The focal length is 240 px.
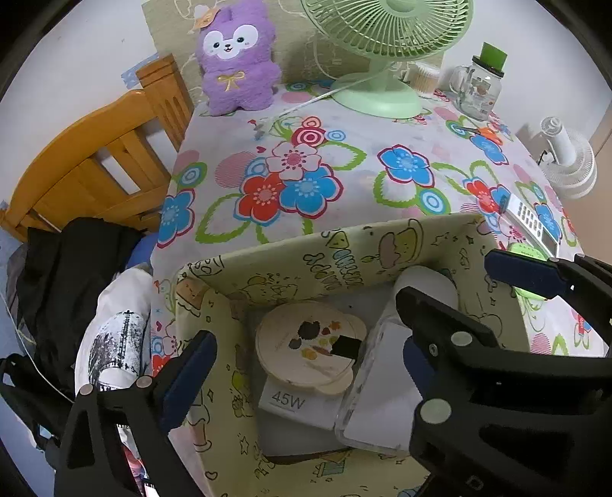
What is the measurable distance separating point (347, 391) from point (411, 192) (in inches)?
8.83

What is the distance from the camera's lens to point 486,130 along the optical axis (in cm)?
31.7

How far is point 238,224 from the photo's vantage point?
0.793ft

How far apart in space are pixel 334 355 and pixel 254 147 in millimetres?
280

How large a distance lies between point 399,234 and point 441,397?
9.9 cm

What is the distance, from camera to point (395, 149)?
280 millimetres

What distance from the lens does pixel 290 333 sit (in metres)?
0.164

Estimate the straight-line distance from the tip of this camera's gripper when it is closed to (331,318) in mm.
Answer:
49

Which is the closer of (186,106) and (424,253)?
(424,253)

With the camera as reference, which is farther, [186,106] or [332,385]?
[186,106]

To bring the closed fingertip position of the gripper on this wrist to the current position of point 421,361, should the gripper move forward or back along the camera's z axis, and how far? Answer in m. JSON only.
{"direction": "back", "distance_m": 0.050}

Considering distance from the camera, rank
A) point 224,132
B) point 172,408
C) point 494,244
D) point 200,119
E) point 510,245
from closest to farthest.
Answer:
point 172,408, point 494,244, point 510,245, point 224,132, point 200,119

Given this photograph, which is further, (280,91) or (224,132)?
(280,91)

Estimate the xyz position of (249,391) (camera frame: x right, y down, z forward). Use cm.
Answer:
(-4.5, 9.5, 15.7)

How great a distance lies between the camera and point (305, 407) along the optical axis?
14.2 cm

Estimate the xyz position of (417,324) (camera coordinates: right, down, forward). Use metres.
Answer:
(0.040, 0.021, 0.077)

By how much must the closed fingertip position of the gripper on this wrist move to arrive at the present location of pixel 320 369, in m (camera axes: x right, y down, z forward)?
(0.008, 0.032, 0.014)

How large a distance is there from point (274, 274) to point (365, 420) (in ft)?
0.333

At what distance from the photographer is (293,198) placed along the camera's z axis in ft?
0.823

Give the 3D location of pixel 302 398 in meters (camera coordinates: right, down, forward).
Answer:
(-0.004, 0.091, 0.145)

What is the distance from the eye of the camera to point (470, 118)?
1.090ft

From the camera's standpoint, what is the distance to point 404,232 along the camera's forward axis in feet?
0.410

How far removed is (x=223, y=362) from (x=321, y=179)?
8.58 inches

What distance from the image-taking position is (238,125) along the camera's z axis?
31.5 centimetres

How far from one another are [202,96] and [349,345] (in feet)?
1.712

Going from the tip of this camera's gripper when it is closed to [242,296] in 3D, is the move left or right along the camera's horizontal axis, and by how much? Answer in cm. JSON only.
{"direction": "left", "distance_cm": 4.5}

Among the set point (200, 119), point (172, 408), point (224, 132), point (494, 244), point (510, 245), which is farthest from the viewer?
point (200, 119)
